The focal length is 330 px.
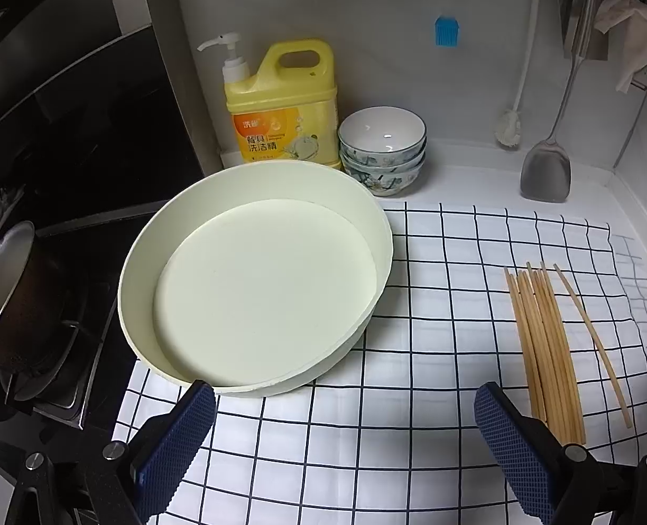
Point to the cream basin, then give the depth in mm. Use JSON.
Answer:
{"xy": [256, 283], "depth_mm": 352}

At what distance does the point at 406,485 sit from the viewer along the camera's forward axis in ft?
0.737

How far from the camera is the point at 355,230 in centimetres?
38.4

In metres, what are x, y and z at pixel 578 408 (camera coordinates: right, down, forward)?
(0.267, 0.147, 0.237)

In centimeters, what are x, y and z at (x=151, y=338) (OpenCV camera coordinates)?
(-18.6, 7.7, 30.7)

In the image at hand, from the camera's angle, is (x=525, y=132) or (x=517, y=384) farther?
(x=525, y=132)

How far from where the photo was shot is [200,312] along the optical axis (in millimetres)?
336

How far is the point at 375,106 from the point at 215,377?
1.376 ft

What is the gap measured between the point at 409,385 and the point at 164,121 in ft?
1.474

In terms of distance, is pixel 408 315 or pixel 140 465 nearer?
pixel 140 465

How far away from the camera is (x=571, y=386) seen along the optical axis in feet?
0.829

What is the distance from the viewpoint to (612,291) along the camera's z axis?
12.42 inches

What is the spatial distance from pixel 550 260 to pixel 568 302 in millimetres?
67

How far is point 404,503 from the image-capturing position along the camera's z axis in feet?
0.703

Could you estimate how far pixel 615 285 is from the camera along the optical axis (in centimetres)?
31.9

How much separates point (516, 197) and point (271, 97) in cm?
38.9

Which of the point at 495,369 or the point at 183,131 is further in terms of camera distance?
the point at 183,131

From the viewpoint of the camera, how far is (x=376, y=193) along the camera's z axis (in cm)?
43.9
